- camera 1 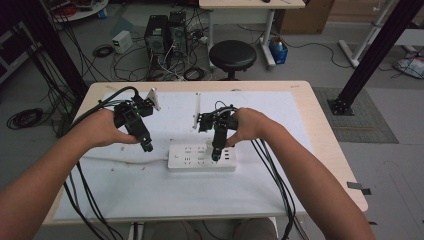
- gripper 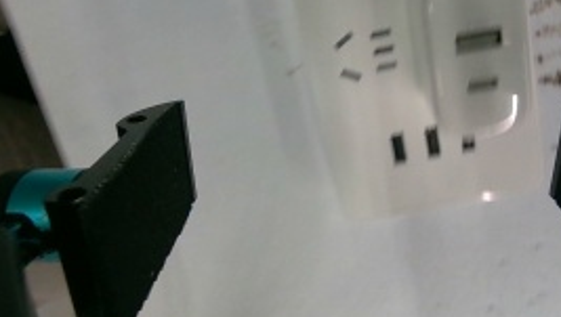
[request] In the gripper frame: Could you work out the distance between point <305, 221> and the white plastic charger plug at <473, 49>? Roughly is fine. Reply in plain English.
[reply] The distance of point <305, 221> from the white plastic charger plug at <473, 49> is about 12 centimetres.
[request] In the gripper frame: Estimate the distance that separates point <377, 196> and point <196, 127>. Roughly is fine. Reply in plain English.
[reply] Measured point to point, point <377, 196> and point <196, 127> are 9 centimetres apart.
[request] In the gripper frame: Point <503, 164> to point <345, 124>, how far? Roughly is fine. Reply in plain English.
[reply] The vector from point <503, 164> to point <345, 124> has a length of 7 centimetres.
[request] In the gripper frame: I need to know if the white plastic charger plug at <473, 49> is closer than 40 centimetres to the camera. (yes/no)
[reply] Yes
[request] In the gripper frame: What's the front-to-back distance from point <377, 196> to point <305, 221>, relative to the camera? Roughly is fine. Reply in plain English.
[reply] The range offset of point <305, 221> beyond point <377, 196> is 4 centimetres.
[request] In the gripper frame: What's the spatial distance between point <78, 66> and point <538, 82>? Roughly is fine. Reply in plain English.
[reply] Point <78, 66> and point <538, 82> sit about 21 centimetres from each other.
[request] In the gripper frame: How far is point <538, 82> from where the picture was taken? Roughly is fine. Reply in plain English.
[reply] Point <538, 82> has a depth from the camera of 19 centimetres.
